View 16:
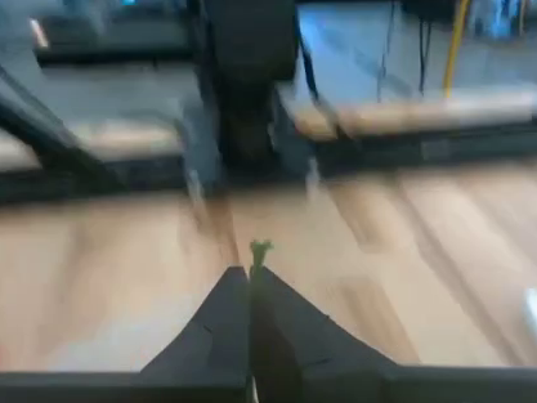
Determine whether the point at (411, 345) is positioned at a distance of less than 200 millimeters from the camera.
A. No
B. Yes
A.
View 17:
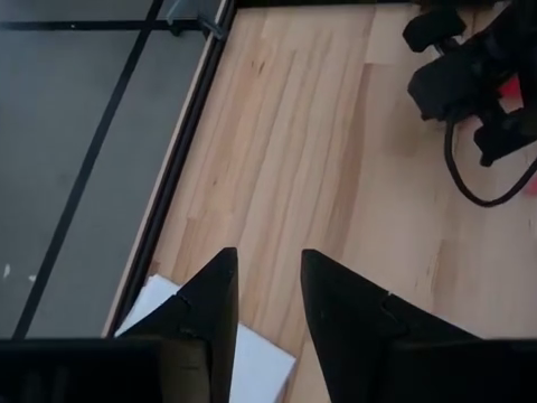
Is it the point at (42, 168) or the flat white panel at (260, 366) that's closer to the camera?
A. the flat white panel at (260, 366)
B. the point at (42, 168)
A.
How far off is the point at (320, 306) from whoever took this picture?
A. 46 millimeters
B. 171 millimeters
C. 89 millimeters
C.
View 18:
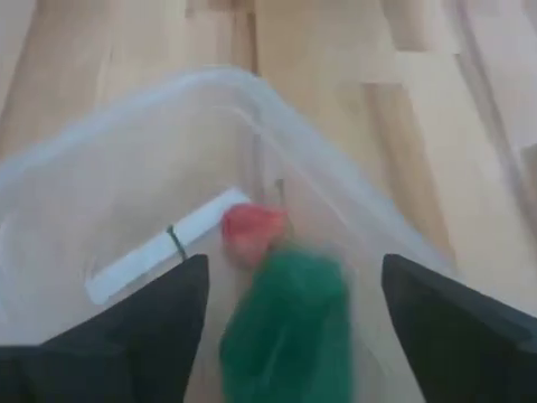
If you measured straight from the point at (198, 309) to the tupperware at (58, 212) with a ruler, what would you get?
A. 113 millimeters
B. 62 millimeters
A.
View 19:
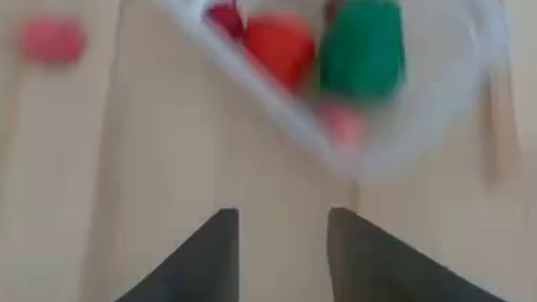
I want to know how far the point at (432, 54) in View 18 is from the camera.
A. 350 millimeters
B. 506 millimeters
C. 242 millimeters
C.
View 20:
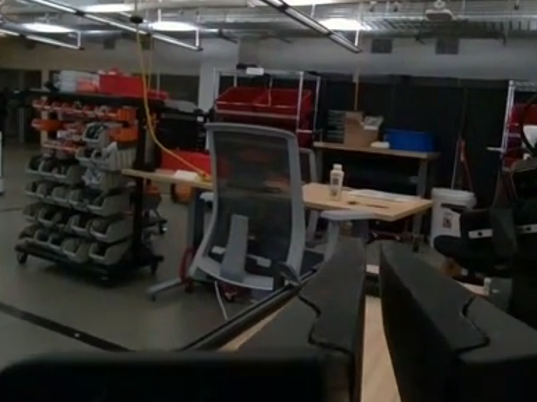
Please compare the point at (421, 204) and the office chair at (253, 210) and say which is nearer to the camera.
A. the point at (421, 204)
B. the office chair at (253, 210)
B.
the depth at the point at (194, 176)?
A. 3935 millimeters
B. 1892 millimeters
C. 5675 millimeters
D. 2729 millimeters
D.
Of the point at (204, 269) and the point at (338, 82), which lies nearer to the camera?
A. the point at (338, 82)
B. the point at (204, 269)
B.
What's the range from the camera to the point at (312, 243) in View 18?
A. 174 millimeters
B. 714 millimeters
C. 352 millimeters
A.
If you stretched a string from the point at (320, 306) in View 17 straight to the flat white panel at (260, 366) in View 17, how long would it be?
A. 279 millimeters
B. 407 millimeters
B.
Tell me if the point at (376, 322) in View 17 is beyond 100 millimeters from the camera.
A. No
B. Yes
A.
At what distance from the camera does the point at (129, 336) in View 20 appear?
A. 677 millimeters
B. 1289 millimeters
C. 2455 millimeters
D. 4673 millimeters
C.
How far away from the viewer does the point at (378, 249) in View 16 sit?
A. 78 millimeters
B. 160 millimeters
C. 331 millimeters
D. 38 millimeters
C.
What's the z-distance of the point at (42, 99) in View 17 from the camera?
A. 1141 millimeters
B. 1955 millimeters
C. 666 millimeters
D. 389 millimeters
B.
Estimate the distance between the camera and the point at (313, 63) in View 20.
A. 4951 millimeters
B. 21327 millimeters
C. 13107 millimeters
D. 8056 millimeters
A.
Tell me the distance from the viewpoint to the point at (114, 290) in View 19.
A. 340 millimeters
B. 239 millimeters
B.
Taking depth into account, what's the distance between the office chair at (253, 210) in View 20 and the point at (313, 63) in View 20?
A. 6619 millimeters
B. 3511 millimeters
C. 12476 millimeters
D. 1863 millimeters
B.
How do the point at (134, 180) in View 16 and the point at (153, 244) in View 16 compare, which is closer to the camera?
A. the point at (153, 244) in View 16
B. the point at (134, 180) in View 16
A.
